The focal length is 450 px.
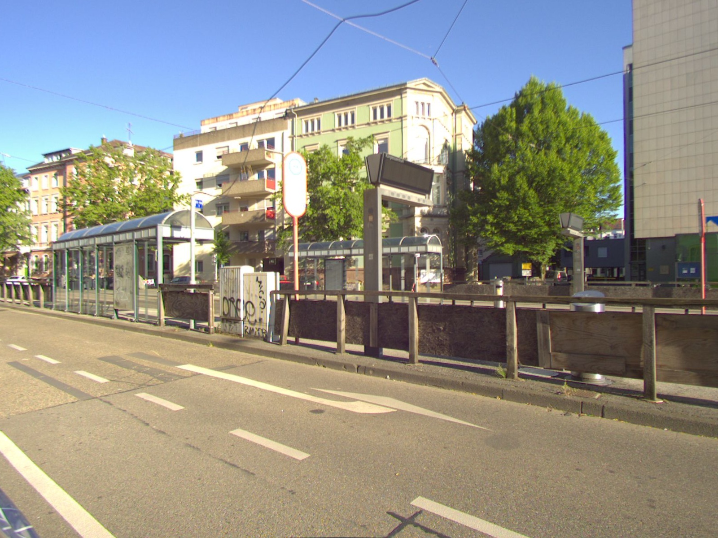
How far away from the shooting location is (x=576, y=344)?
5.18 m

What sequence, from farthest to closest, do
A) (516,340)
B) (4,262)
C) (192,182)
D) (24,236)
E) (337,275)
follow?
(4,262), (24,236), (192,182), (337,275), (516,340)

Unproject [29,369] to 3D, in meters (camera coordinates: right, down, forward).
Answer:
(-5.16, 1.53, 6.82)

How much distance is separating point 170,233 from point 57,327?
4692 mm

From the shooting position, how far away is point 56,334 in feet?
36.4

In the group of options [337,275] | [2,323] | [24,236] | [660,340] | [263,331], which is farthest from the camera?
[24,236]

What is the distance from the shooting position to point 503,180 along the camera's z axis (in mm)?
29502

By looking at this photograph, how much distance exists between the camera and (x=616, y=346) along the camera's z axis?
493cm

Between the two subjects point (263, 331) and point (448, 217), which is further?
point (448, 217)

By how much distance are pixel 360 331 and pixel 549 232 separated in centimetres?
2643

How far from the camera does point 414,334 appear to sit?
642cm

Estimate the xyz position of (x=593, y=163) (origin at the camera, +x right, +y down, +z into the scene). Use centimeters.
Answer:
(1593, -695, 3101)

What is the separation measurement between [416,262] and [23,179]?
244 feet

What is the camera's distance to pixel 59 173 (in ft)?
185

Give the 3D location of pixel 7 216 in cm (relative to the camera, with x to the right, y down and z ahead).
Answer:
(-4326, -626, 5346)

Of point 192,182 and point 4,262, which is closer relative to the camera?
point 192,182

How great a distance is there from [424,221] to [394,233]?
109 inches

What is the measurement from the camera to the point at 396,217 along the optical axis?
103 ft

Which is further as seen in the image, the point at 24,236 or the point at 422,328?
the point at 24,236

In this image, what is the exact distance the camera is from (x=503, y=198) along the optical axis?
29180mm

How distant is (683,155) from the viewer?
32.8m

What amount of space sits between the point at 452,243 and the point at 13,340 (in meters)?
34.6

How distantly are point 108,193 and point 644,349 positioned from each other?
4315cm
